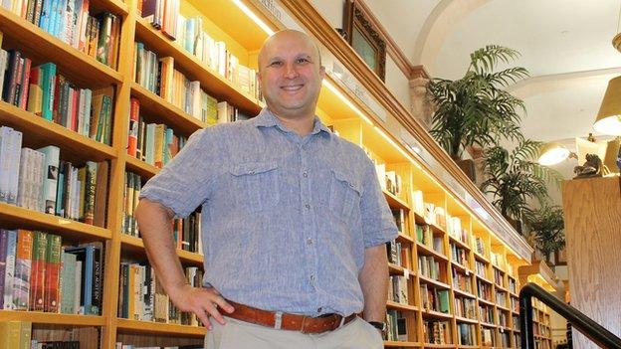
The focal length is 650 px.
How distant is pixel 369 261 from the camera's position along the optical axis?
185 centimetres

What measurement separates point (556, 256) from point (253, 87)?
1576 cm

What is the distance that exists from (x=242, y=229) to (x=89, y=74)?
47.0 inches

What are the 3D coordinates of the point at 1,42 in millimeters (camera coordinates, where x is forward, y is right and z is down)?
(2082, -989, -424)

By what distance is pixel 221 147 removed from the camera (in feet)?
5.47

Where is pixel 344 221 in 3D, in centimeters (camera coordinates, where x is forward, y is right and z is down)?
(172, 9, 12)

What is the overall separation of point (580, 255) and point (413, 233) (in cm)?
245

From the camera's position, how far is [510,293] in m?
9.98

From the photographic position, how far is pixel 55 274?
2170 millimetres

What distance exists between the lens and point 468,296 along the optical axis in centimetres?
746

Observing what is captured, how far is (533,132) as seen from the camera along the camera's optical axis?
13969 millimetres

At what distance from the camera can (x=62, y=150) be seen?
7.82 ft

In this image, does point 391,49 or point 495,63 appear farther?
point 495,63

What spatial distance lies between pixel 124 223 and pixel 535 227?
13.3 meters

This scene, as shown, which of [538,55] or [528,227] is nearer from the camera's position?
[538,55]

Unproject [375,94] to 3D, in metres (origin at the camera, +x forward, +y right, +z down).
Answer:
(4.68, 0.47, -0.57)

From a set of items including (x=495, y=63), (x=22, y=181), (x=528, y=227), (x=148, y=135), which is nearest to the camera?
(x=22, y=181)

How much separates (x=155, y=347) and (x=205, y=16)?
5.38ft

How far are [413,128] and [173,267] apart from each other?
166 inches

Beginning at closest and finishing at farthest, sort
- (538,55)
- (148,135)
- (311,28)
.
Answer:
(148,135)
(311,28)
(538,55)

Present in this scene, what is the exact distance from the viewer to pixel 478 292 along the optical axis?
8.16 meters

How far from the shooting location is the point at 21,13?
214cm

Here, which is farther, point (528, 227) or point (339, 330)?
point (528, 227)
